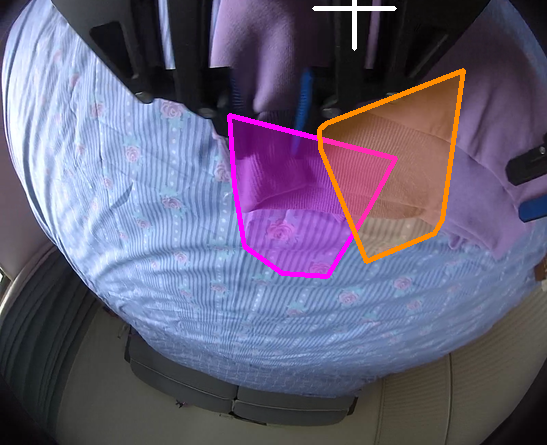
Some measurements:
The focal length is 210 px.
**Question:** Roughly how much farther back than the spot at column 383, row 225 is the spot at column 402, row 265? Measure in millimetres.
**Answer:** 24

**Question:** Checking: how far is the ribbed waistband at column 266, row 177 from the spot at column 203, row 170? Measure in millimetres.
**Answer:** 65

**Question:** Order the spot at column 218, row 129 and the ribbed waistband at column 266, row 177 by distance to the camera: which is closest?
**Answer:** spot at column 218, row 129

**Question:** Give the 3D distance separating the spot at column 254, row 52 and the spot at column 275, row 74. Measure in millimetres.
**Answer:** 18

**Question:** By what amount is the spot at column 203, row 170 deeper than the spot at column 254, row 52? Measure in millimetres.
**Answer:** 73

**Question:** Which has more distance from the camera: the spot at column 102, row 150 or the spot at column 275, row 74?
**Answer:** spot at column 102, row 150

